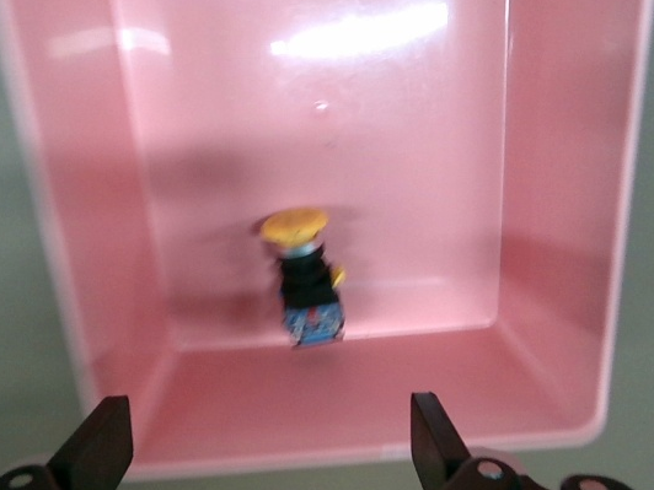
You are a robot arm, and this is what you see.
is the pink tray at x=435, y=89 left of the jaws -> no
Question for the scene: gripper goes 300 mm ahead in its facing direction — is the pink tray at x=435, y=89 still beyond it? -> no
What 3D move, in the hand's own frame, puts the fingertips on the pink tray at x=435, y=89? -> right 89 mm / up 127 mm / forward 127 mm
